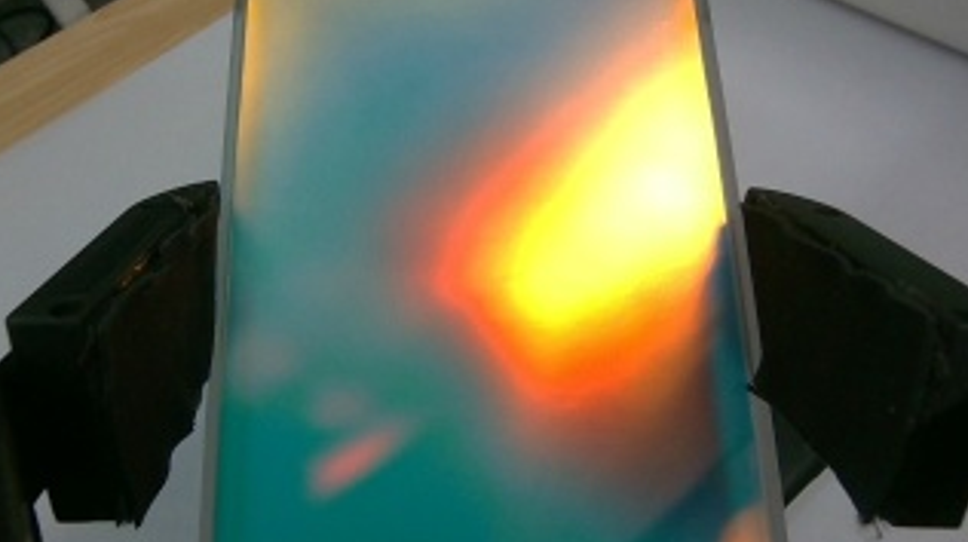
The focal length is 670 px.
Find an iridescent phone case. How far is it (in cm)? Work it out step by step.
Position in the image: (482, 402)
Opposite edges: (228, 202), (730, 202)
Size in pixels = 730 - 228 = 502 px
Actual size: about 6.4 cm
Distance from the camera = focal length * actual size / size in pixels = 670 * 6.4 / 502 = 8.5 cm
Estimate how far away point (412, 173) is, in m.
0.085
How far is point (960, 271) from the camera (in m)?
0.224
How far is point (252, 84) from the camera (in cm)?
8.9
